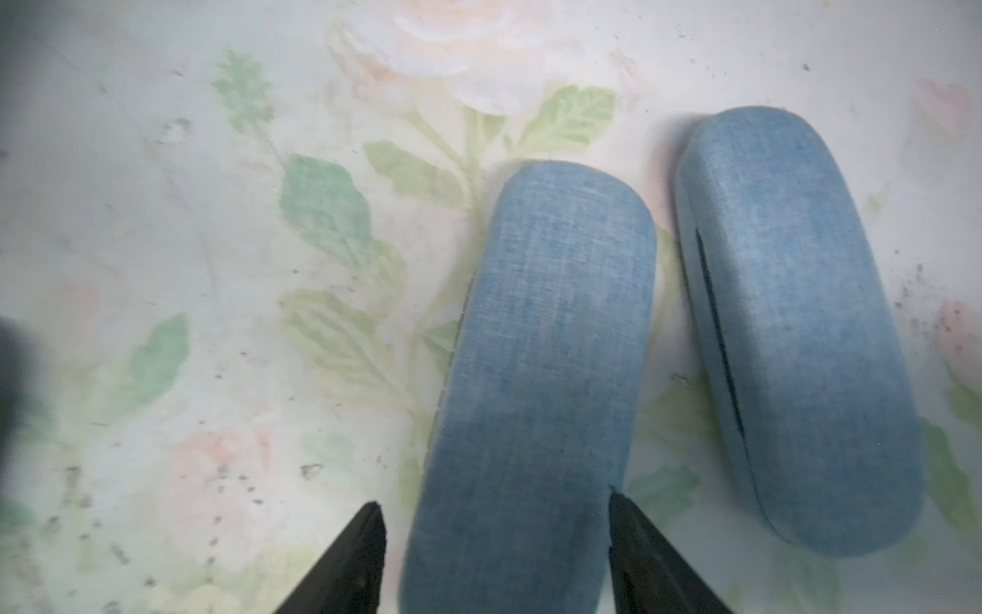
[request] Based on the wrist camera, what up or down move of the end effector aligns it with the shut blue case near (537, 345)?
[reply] up by 3.0 cm
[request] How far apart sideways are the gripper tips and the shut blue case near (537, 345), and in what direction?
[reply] right by 1.4 cm
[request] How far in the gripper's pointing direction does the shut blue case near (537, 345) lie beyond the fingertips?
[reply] 3.3 cm
